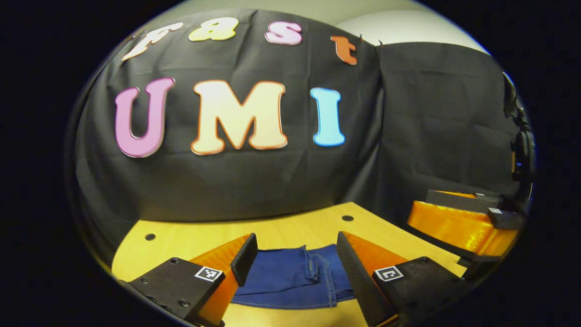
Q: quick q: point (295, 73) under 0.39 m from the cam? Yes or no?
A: No
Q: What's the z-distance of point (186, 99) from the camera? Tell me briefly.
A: Depth: 0.39 m.
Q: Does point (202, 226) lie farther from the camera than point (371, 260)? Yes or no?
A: Yes
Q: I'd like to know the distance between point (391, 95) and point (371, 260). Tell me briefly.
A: Straight line: 0.90 m.
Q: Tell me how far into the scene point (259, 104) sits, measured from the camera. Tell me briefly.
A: I'd estimate 0.49 m.
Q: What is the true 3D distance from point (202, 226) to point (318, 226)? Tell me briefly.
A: Best guess: 0.46 m.
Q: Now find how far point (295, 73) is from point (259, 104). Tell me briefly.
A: Close to 0.19 m.
